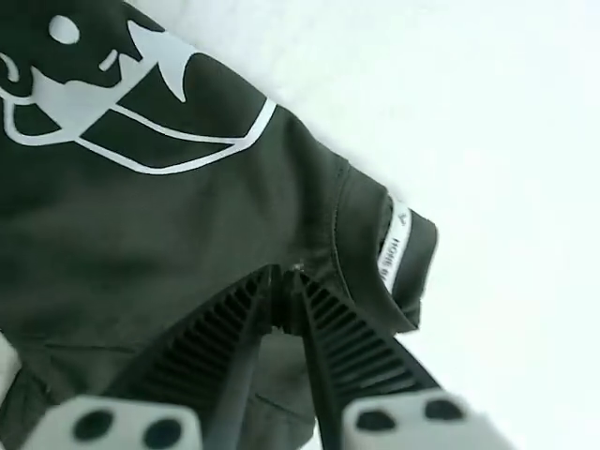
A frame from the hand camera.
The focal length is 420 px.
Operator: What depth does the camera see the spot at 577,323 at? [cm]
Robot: Depth: 24.6 centimeters.
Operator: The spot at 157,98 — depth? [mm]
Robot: Close to 176 millimeters.
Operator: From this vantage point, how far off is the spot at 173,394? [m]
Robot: It's 0.083 meters away.
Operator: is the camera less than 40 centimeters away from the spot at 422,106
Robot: yes
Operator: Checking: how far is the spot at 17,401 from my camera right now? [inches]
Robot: That's 7.1 inches.
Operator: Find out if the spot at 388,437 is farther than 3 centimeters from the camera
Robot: yes
